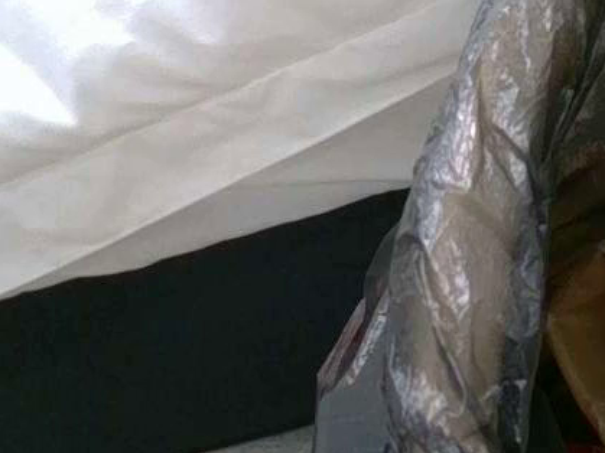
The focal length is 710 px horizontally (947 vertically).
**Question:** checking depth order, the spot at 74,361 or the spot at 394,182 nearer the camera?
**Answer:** spot at 394,182

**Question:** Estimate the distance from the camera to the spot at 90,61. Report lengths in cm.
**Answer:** 26.7

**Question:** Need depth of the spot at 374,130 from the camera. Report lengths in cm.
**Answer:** 31.1

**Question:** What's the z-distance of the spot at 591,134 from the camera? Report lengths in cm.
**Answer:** 14.3

